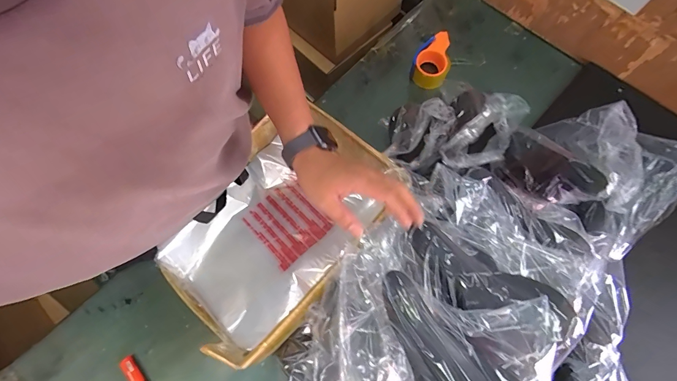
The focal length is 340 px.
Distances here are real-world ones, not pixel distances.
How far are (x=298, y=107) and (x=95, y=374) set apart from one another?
2.230 feet

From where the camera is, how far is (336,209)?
1.441 feet

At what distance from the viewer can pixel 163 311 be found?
0.717m

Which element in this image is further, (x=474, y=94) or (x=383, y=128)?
(x=383, y=128)

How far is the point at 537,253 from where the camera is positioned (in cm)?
52.4

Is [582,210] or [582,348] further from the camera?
[582,210]

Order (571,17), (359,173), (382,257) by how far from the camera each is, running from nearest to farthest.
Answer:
(359,173) → (382,257) → (571,17)

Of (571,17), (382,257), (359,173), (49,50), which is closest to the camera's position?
(49,50)

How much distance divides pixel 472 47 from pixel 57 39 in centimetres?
96.0

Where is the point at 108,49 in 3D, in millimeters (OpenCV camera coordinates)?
(-138, -84, 207)

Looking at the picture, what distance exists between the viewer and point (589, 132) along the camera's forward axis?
0.616 m

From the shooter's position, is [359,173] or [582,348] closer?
[359,173]

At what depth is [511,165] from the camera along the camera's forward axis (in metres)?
0.683

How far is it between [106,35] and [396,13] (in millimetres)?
1032

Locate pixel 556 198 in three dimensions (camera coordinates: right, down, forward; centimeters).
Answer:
(39.5, 1.4, 62.2)

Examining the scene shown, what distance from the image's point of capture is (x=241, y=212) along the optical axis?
0.732 m

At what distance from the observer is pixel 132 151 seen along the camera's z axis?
289 millimetres

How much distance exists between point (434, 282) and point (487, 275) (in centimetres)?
7.4

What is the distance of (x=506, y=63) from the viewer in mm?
941

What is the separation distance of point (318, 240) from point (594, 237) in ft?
1.751

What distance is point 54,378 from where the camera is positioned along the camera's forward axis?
68.3cm

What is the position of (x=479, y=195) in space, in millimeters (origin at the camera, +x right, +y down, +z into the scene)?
(227, 8, 555)

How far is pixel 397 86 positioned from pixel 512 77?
31.4 centimetres
